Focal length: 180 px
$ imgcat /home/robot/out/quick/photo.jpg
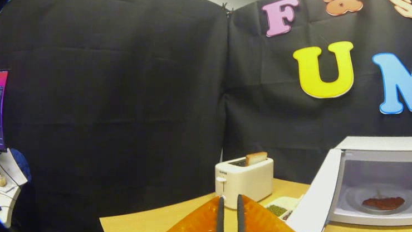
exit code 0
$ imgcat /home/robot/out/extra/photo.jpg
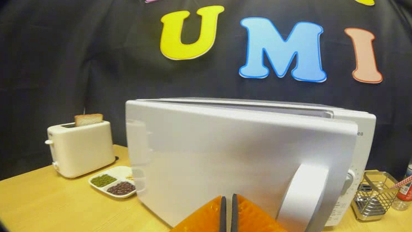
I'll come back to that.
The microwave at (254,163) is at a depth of 13.4cm.
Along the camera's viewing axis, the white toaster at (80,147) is 42.7cm out.
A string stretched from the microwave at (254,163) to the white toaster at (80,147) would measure 50.1cm.
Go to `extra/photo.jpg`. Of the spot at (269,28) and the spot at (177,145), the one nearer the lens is the spot at (177,145).
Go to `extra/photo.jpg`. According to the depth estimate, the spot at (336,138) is 10.0cm from the camera.
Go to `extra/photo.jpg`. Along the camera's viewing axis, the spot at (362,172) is 17.5cm out.
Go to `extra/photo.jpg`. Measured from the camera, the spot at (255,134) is 13.3cm away.
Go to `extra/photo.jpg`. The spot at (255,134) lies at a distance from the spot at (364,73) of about 71.4cm.
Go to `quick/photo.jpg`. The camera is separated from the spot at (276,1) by 91.7cm.
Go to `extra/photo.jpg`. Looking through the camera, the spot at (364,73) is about 49.4cm away.
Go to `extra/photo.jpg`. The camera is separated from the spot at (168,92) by 75.5cm.
